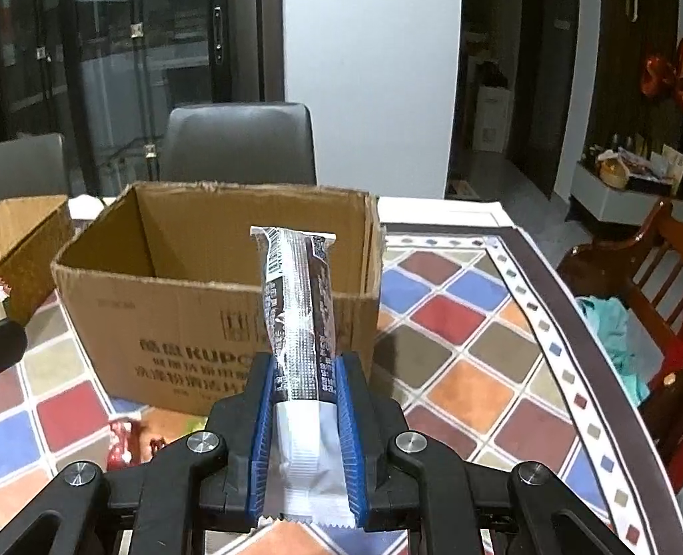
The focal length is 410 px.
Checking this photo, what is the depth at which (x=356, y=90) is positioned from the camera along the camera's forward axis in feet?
4.264

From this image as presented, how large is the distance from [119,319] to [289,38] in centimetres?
124.0

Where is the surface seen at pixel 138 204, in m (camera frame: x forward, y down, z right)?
(0.370, -0.072, -0.201)

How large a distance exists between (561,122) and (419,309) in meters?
2.636

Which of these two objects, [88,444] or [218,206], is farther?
[218,206]

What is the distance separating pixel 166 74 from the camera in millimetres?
1350

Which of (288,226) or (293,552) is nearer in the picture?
(293,552)

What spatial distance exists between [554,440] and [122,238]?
440mm

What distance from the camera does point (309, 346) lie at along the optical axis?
4.74 inches

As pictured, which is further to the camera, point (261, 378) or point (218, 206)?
point (218, 206)

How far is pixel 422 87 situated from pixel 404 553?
136.6cm

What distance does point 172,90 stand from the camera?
139.1cm

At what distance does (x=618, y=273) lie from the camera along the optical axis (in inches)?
27.45

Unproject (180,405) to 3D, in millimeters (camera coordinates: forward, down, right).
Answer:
(320, 111, -134)

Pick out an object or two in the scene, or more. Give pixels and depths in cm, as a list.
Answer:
- black-and-white wrapper (299, 301): 12.9 cm

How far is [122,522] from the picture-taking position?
6.4 centimetres

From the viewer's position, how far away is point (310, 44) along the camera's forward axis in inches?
47.49

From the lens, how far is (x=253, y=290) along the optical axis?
0.235 meters
